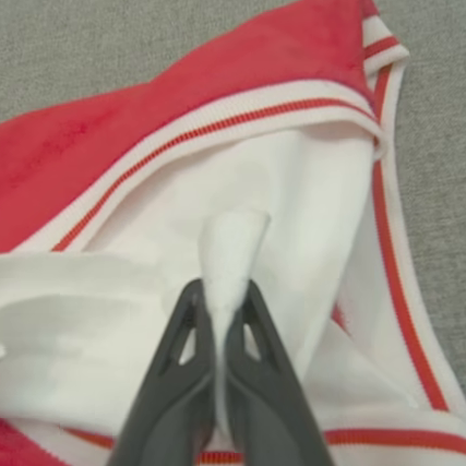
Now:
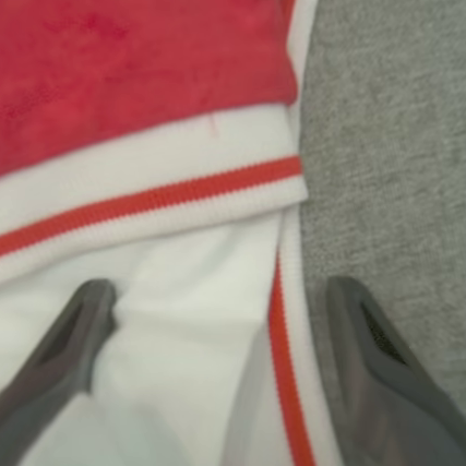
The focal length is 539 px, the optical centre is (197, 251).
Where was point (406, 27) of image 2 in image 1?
[465, 108]
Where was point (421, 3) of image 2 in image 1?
out of view
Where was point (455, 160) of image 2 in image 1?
out of view
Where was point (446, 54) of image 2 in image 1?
out of view
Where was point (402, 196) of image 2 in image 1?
out of view
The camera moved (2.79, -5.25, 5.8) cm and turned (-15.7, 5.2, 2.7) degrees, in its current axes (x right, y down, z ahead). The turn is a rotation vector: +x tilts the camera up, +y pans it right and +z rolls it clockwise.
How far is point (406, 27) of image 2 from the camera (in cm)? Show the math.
In image 1: (465, 108)
Lens distortion: small
Corrected for the turn = (465, 108) rotated by (15.7, -5.2, -2.7) degrees = (423, -70)
Disparity in y = -70 − 27 = -97 px
Pixels from centre = -70 − 251 = -321 px
Depth = (focal length × move down − pixels from centre × move ahead) ÷ disparity = (539 × (-5.25) − (-321) × 5.8) ÷ (-97) = (-2829.75 − (-1861.8)) ÷ (-97) = -967.95 ÷ (-97) = 10.0 cm
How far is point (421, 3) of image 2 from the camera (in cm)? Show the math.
In image 1: out of view, so can't triangulate
Estimated depth ≈ 10.1 cm
